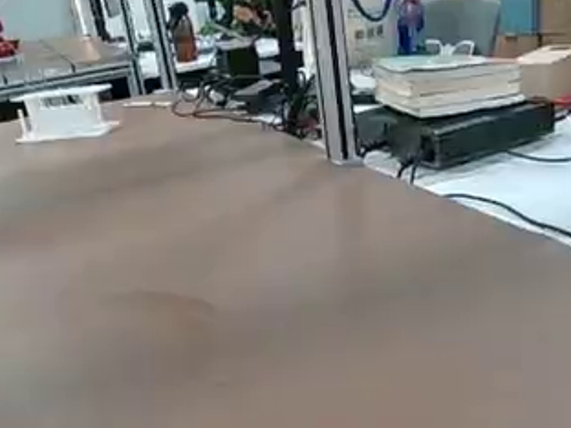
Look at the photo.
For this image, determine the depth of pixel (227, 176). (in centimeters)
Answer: approximately 115.4 centimeters
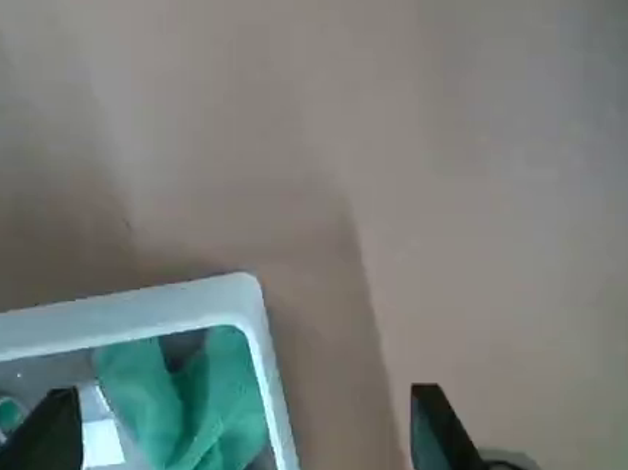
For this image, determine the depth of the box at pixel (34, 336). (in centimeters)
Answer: approximately 31.0 centimeters
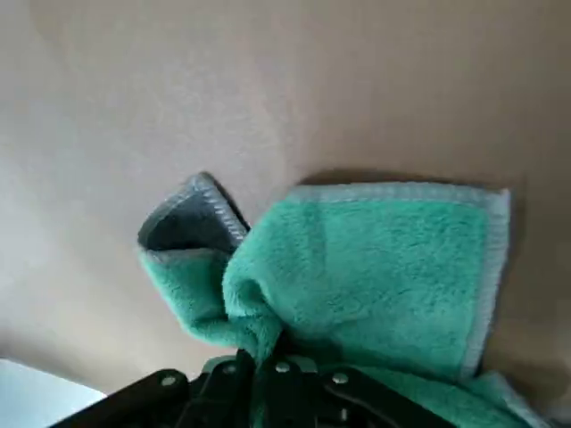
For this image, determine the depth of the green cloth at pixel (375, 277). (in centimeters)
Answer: approximately 10.8 centimeters
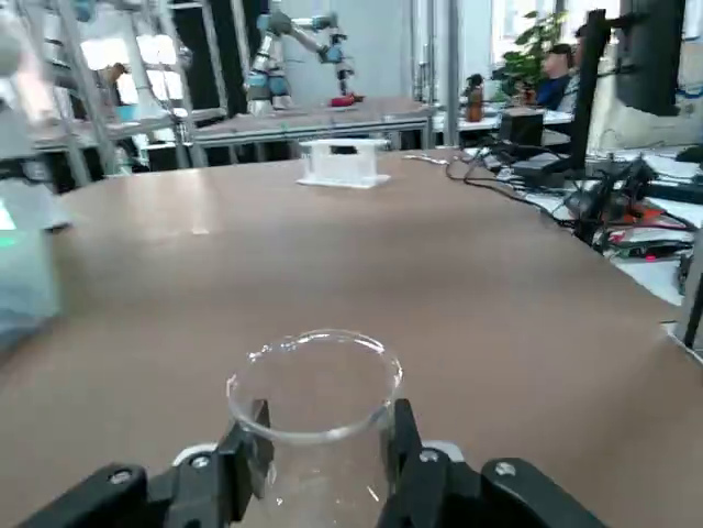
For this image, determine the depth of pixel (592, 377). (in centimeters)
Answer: approximately 33.5 centimeters
